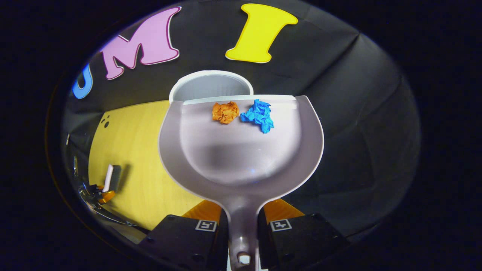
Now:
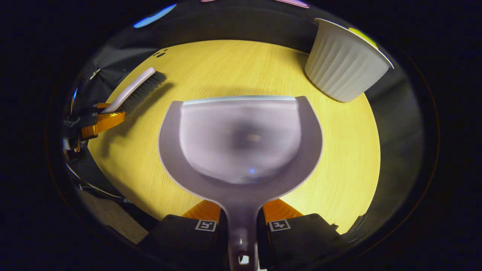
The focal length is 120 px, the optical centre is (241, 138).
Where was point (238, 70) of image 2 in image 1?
[162, 174]
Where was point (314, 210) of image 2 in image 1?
[239, 249]
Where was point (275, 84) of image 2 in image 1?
hidden
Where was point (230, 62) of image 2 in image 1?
[154, 162]
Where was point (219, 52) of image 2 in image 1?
[144, 145]
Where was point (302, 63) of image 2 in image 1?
hidden
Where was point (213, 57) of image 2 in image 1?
[142, 153]
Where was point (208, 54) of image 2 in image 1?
[138, 149]
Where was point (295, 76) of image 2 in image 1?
hidden
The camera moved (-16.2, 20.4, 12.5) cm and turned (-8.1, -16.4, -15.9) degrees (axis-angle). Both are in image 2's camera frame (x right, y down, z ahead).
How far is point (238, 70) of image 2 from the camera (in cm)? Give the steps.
Same point in image 1: (162, 174)
Lens distortion: too large to triangulate
Depth ≈ 24.6 cm
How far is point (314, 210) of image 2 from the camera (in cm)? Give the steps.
Same point in image 1: (239, 249)
Lens distortion: too large to triangulate
Depth ≈ 14.1 cm
